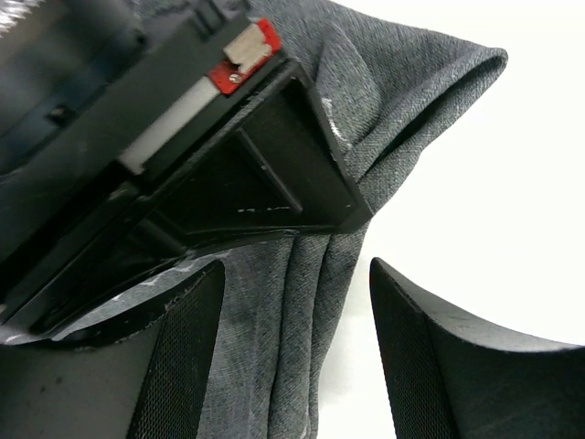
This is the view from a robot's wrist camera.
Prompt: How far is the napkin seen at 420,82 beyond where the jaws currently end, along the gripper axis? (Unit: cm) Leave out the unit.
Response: 5.8

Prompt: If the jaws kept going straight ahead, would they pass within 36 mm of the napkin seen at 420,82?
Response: No

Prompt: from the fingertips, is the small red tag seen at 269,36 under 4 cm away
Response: No

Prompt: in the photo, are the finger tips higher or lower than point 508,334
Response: Higher

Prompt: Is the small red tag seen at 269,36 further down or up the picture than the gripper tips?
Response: Up

